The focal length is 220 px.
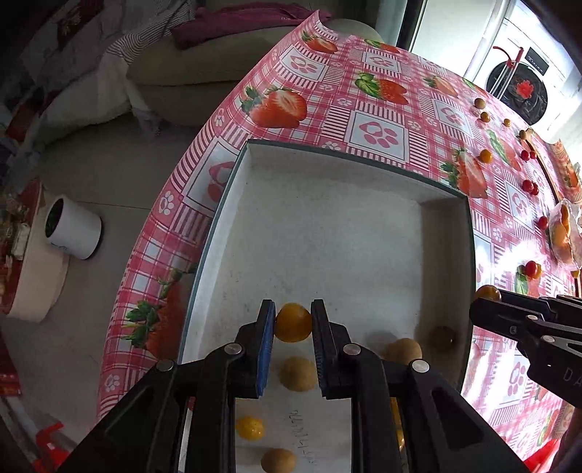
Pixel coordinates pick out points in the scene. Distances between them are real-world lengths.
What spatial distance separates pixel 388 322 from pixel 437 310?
5.1cm

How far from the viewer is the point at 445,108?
0.827 feet

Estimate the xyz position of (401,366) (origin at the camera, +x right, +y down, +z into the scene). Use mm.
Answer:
(42, 46, 71)

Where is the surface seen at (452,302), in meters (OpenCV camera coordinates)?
(0.141, 0.048, 0.158)

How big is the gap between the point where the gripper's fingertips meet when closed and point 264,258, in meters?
0.057

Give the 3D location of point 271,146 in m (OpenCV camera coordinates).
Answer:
(-0.018, -0.085, 0.172)

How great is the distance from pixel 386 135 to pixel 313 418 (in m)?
0.294

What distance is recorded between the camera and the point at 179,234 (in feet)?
0.545

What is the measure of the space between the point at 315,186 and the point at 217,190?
8.8cm

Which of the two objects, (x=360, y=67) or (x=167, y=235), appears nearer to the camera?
(x=167, y=235)

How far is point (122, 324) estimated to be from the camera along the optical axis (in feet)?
0.404

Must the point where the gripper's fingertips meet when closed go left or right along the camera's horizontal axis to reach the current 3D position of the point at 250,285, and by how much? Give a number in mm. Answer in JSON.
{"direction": "left", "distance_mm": 33}

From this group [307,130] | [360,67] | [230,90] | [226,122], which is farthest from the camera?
[230,90]

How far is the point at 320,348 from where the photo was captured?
83 mm

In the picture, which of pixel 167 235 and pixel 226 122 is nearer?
pixel 167 235

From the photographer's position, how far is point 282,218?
0.186 m

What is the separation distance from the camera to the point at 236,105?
0.191m

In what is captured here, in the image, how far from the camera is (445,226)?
0.186 metres

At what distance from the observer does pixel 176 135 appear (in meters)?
0.943

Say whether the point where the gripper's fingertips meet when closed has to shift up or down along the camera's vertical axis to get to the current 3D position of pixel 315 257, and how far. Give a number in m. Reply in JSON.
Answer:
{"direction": "up", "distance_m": 0.028}

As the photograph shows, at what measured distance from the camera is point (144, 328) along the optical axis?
0.464 ft

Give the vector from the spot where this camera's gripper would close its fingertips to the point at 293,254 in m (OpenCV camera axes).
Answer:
(0.000, -0.030, 0.046)

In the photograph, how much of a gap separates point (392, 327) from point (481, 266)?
0.130m

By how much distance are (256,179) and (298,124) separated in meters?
0.091

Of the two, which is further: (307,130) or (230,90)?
(230,90)

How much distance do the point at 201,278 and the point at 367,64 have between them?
1.399 ft

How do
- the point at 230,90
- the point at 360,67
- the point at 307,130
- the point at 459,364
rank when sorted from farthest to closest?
the point at 230,90 → the point at 360,67 → the point at 307,130 → the point at 459,364
